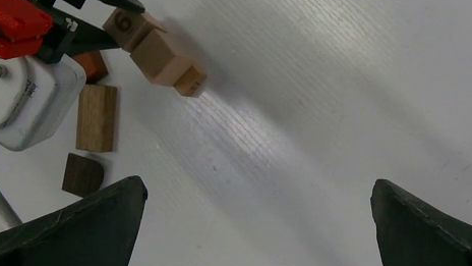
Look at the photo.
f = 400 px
> How far from the camera would you say the small dark block is (meters)?
0.353 m
> Estimate the small dark block's real width, not how big it looks in the image. Report lengths in meters.
0.033 m
